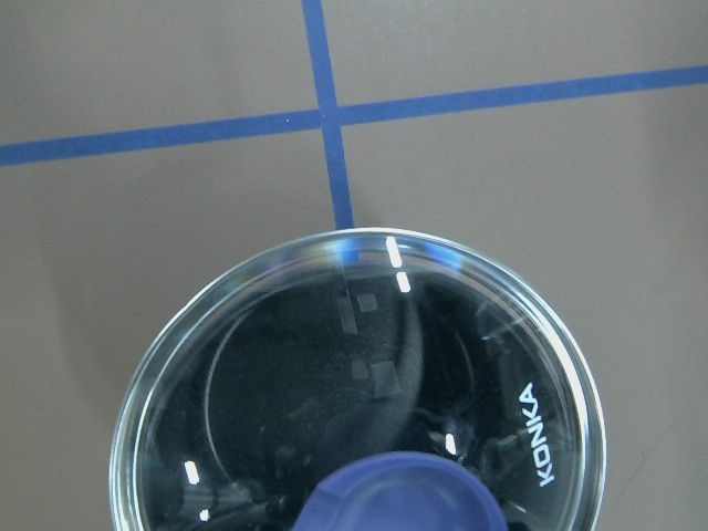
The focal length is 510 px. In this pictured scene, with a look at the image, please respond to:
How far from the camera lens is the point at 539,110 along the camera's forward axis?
290mm

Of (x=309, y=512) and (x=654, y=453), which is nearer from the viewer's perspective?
(x=309, y=512)

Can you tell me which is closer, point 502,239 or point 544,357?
point 544,357

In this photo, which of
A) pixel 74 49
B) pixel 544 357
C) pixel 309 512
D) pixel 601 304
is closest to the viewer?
pixel 309 512

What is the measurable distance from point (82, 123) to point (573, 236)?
275mm

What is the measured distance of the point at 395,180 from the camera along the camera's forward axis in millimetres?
283

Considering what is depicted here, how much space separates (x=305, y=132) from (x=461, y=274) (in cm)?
11.5

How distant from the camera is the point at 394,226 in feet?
0.938

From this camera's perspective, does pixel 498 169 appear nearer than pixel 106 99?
No

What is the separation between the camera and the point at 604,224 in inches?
11.88

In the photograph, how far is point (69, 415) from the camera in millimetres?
273

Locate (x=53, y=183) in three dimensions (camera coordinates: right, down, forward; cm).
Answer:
(-15.3, -4.3, 26.1)

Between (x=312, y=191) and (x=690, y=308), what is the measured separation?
0.792 feet

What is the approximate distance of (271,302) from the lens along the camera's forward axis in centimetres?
23.1

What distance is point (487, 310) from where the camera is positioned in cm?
23.4

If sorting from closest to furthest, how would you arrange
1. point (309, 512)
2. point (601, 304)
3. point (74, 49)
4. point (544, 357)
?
point (309, 512)
point (544, 357)
point (74, 49)
point (601, 304)

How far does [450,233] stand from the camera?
0.291 metres

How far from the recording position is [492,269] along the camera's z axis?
22.4 cm

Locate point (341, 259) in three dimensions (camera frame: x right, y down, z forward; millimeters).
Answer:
(-6, -4, 227)

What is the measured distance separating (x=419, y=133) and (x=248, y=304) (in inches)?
5.31

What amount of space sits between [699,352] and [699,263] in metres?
0.056

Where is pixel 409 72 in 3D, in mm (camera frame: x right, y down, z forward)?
(30, -106, 279)

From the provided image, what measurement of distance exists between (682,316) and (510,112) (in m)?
0.165
